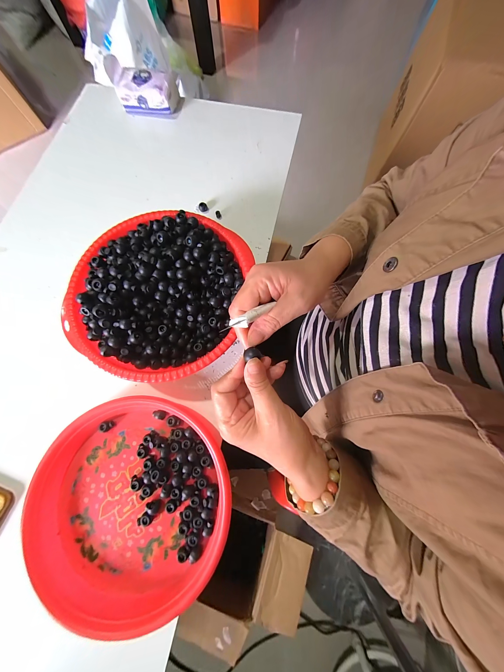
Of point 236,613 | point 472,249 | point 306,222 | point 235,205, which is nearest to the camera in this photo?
point 472,249

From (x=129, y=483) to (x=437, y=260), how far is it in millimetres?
416

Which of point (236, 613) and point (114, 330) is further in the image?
point (236, 613)

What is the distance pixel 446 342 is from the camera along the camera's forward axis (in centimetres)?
15.9

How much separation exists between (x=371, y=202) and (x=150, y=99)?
1.711ft

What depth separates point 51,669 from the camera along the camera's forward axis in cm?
28.9

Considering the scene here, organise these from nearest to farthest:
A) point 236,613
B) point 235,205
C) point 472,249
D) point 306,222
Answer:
point 472,249 < point 235,205 < point 236,613 < point 306,222

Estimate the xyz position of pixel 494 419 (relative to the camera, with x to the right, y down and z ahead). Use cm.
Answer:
(11.9, 4.1, 10.4)

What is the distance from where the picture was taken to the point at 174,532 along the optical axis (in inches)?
10.99

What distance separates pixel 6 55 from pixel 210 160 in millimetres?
1927

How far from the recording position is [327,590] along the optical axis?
2.090ft

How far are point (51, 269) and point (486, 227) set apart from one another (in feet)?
2.431

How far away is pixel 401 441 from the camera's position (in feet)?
0.502

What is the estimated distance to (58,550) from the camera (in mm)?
269

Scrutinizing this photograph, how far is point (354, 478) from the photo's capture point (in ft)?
0.662

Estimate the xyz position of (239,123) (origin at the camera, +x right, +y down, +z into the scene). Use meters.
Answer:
(-0.029, -0.495, 0.494)

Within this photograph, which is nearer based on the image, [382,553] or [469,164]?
[469,164]

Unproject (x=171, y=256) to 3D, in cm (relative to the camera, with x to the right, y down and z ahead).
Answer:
(-10.2, -10.1, 27.0)

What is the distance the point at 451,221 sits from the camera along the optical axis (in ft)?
0.491

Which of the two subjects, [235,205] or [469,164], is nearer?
[469,164]

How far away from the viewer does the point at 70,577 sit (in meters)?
0.257

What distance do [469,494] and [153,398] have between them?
0.319 metres

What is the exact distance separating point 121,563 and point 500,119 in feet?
1.902
